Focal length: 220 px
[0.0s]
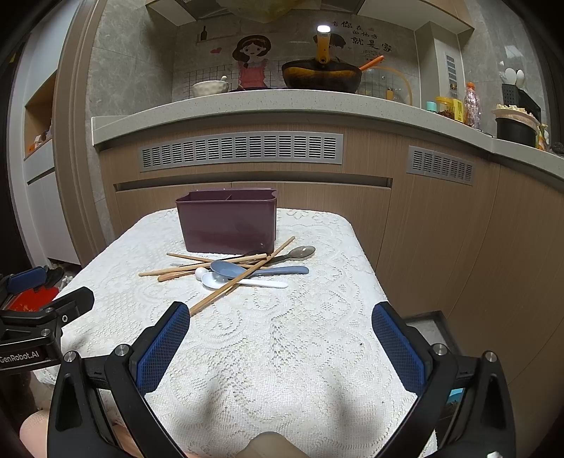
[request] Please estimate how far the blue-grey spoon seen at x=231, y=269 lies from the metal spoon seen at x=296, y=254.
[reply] Roughly 12.2 cm.
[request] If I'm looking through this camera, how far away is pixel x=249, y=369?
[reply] Around 19.6 cm.
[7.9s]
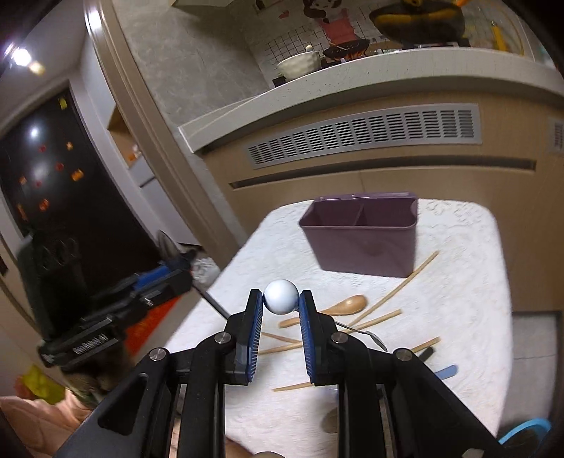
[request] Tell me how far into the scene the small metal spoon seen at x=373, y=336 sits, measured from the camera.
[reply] I'd estimate 26.0 cm.
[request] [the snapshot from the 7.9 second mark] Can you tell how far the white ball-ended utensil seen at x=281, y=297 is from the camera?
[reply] The white ball-ended utensil seen at x=281, y=297 sits about 11.4 cm away.
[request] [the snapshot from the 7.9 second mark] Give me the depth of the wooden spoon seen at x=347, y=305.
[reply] Its depth is about 30.4 cm.
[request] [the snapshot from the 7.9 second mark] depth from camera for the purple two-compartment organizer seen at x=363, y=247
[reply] Somewhere near 31.1 cm.
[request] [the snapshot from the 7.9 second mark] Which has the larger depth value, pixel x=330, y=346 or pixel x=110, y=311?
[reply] It's pixel x=110, y=311.
